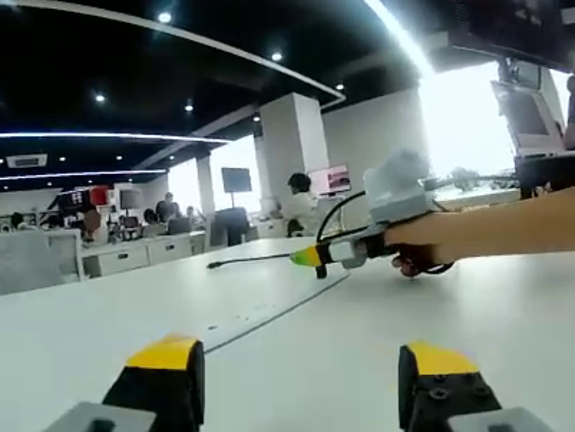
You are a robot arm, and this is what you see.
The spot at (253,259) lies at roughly 70.8 centimetres from the camera.
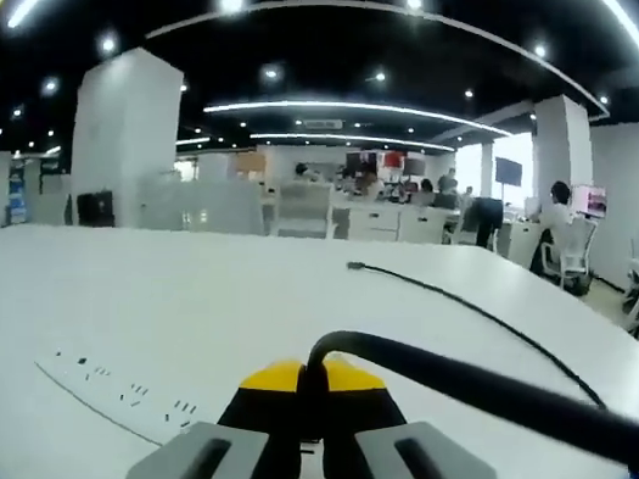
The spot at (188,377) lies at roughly 16.3 centimetres from the camera.
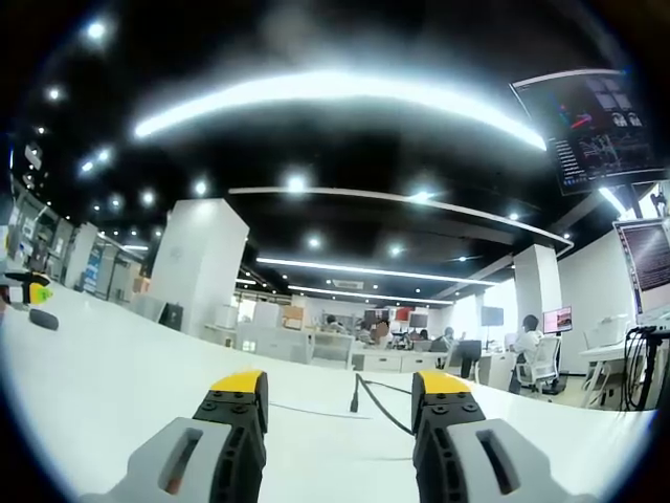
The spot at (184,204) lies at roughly 284.2 centimetres from the camera.
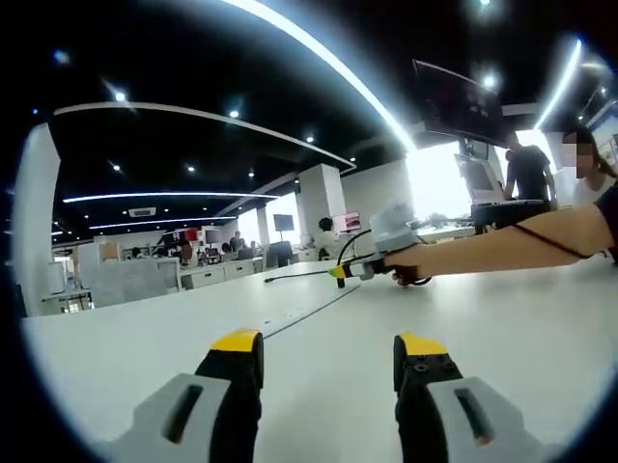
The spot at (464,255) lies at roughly 24.2 centimetres from the camera.
